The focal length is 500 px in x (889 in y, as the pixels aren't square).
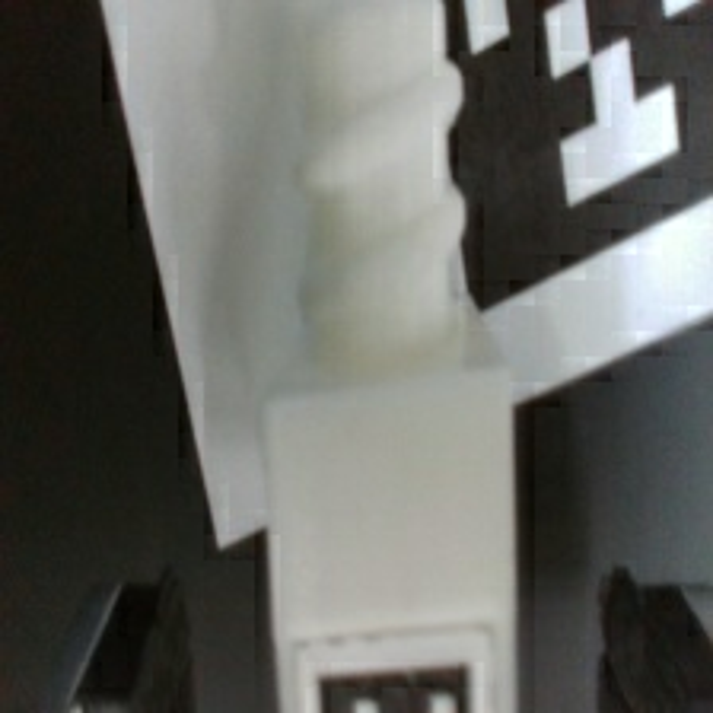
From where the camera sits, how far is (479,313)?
0.091 m

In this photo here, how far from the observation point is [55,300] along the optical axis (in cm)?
9.5

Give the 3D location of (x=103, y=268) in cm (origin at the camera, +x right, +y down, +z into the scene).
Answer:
(-4.8, -0.9, 9.4)

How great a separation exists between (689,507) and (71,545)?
11.9 cm

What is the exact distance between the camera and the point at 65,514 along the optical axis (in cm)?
10.0

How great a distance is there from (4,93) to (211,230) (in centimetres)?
4.0

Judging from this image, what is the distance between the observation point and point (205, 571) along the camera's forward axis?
0.328 feet

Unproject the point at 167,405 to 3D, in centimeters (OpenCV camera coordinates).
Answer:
(-3.7, 0.6, 9.6)

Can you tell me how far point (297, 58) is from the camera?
0.284 feet

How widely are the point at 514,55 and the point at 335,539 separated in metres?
0.055

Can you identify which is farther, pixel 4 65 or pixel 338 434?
pixel 4 65

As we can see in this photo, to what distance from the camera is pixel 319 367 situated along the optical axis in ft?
0.202

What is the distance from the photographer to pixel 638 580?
0.095m

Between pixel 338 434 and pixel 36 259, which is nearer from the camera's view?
pixel 338 434

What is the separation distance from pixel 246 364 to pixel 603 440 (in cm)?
6.6

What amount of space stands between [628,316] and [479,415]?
1.71 inches

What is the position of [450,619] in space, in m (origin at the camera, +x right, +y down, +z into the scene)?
(0.011, 0.018, 0.061)

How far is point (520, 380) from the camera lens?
91 millimetres

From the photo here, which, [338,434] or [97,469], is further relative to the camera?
[97,469]

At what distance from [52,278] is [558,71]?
0.093 m

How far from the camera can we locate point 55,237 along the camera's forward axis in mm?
93
